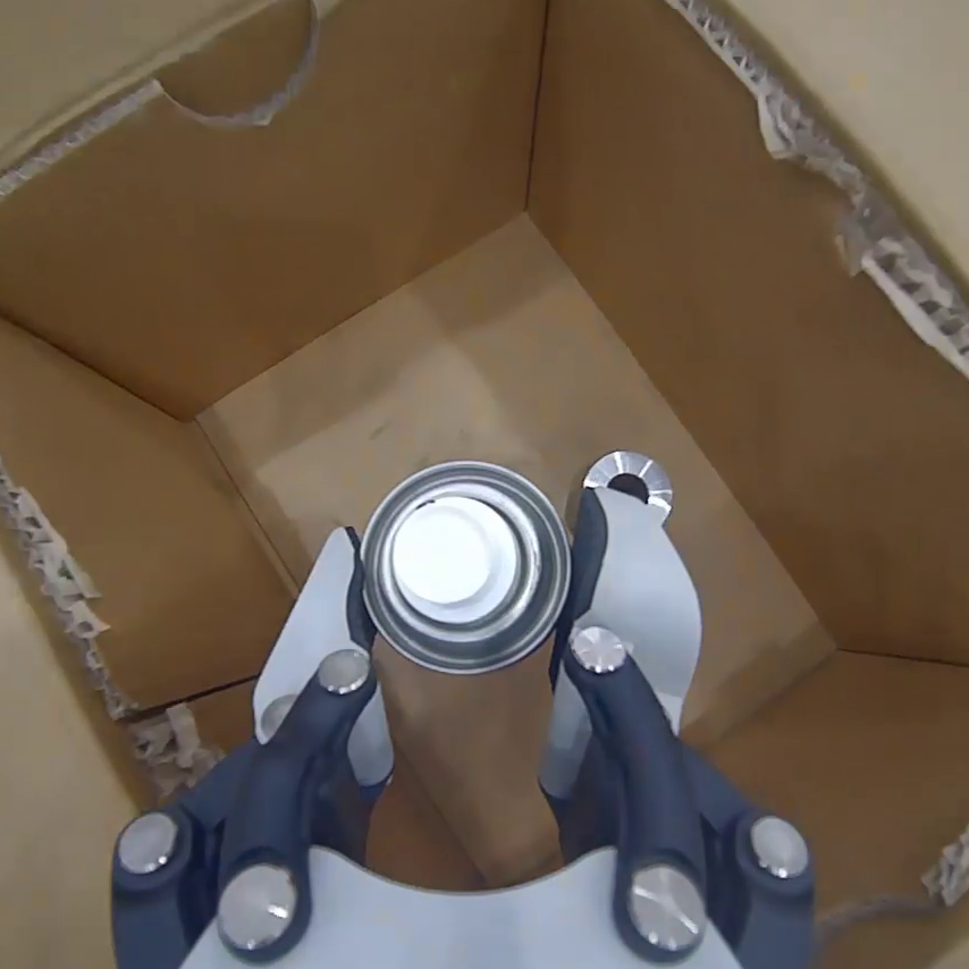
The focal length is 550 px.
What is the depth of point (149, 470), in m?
0.210
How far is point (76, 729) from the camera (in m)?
0.119
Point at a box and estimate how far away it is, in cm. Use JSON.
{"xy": [289, 215], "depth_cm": 20.9}
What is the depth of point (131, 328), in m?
0.211
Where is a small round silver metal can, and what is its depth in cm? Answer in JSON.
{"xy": [465, 547], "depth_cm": 9.3}
